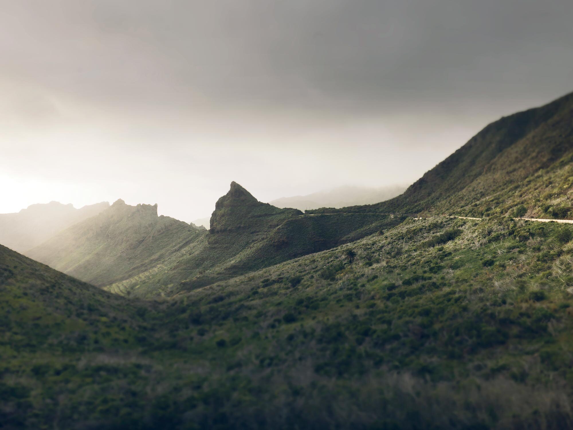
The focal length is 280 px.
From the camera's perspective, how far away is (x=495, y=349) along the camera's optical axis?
16844 millimetres

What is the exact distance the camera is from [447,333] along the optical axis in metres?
18.9

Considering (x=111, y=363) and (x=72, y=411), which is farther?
(x=111, y=363)

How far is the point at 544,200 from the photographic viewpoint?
40469mm

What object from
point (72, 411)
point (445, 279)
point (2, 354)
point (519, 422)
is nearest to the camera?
point (519, 422)

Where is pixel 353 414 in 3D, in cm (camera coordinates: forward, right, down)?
(1409, 340, 1004)

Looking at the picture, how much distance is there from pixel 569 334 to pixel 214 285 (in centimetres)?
4411

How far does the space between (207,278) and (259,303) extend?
32.9 metres

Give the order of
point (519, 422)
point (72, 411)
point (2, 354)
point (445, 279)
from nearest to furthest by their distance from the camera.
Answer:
point (519, 422) < point (72, 411) < point (2, 354) < point (445, 279)

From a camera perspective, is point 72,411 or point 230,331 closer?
point 72,411

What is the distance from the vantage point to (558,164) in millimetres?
60875

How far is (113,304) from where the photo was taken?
35875 millimetres

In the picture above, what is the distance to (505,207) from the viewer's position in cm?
4797

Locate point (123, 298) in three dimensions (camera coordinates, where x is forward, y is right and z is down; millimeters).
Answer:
(40094, -23426, 11950)

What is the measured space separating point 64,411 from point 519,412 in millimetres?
23192

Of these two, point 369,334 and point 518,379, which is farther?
point 369,334

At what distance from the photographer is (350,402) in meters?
14.7

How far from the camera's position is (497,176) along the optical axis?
76.6 meters

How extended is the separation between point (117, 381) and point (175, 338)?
866cm

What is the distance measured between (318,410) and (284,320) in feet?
39.3

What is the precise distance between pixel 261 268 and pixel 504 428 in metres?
56.2

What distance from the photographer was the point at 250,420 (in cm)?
1472

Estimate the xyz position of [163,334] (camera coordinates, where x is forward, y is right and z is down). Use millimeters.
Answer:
(28312, -12476, 12156)
